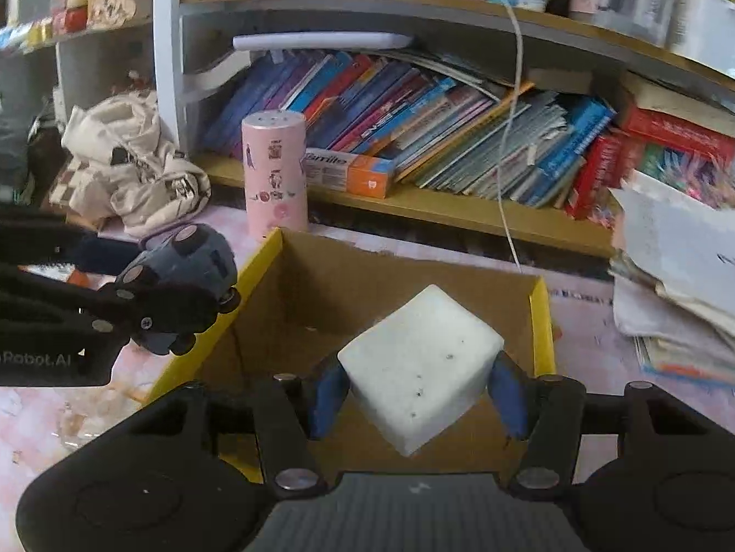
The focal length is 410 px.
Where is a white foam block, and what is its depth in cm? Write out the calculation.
Pixel: (417, 371)
Edges: (388, 315), (462, 414)
Apparent size = √((462 - 388)² + (414 - 315)²) = 124 px
Physical size ≈ 4.2 cm
Depth = focal length × physical size / apparent size = 410 × 4.2 / 124 = 13.9 cm
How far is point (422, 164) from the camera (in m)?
0.59
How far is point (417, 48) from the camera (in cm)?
52.5
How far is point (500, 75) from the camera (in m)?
0.55
